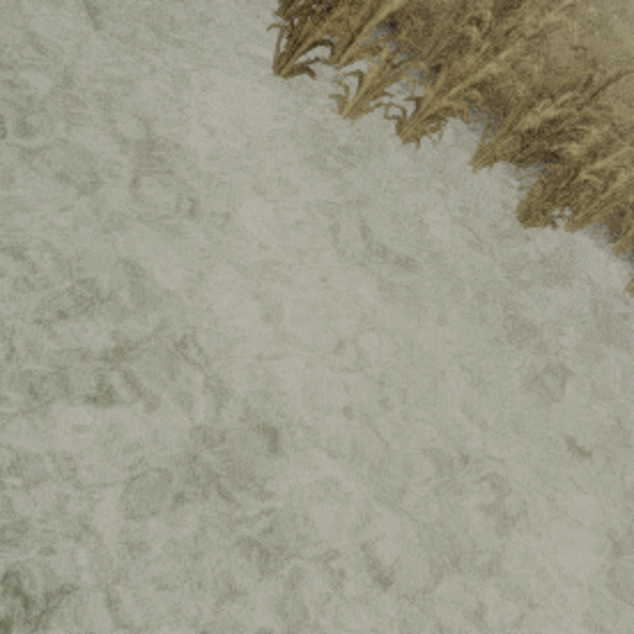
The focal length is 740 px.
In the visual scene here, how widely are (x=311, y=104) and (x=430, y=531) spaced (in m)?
4.26

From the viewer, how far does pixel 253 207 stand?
6358 millimetres

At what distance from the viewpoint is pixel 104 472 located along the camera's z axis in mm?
4448

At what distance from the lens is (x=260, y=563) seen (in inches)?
189

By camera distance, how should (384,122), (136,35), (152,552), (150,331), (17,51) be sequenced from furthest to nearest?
(384,122) > (136,35) > (17,51) > (150,331) > (152,552)

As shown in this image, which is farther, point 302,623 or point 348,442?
point 348,442

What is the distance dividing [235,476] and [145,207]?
7.19 feet

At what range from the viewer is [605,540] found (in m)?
6.69

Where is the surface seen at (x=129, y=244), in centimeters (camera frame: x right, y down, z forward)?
(-144, -56, 540)

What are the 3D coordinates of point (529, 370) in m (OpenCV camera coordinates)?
(1.88, 0.45, 7.29)

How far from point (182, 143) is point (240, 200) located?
726 mm

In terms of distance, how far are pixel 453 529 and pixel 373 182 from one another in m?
3.34

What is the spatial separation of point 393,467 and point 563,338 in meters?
2.83

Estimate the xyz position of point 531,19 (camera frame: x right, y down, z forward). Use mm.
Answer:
(2428, -3492, 8768)

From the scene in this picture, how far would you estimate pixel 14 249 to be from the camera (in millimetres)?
4793

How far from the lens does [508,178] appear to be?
8.77 meters

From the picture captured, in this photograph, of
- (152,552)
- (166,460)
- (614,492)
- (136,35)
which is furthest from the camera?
(614,492)

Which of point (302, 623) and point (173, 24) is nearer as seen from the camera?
point (302, 623)

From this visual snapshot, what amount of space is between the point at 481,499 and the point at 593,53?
300 inches

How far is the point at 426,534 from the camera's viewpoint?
18.7 feet

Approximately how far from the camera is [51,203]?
5.16m

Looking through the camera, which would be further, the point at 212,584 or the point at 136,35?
the point at 136,35

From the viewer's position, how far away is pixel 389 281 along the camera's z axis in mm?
6862
